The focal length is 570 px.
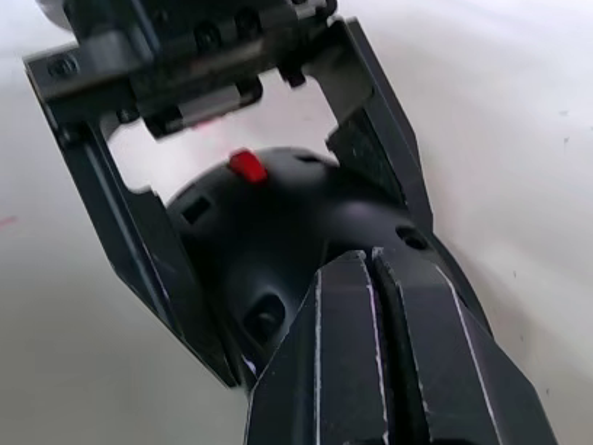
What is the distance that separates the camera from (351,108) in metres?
0.161

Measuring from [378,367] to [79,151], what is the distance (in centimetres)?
9.7

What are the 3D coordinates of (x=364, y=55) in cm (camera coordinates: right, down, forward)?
(1.8, -4.5, 15.5)

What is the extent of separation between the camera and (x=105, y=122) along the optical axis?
0.445ft

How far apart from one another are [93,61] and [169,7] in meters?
0.021

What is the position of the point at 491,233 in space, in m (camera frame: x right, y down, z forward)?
(0.059, 0.003, 0.171)

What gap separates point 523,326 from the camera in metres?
0.146

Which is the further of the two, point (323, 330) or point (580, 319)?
point (580, 319)

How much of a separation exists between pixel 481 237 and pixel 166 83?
0.329 feet

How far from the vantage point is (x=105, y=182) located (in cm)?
13.2

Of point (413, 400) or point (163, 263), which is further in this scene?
point (163, 263)

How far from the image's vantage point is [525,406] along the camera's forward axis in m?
0.061

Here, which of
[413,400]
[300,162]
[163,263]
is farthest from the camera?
[300,162]

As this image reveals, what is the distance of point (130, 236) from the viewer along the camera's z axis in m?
0.129

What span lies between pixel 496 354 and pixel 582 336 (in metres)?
0.091

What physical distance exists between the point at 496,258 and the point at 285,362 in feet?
0.378

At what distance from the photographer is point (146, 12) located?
0.127 meters

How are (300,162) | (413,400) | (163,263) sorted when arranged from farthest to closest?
1. (300,162)
2. (163,263)
3. (413,400)

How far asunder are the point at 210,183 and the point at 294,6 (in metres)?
0.052

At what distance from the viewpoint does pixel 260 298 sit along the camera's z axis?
12.5cm

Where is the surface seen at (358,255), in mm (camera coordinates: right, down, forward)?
(10, 5, 97)

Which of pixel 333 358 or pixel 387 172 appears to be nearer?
pixel 333 358

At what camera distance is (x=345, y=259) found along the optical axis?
0.313ft
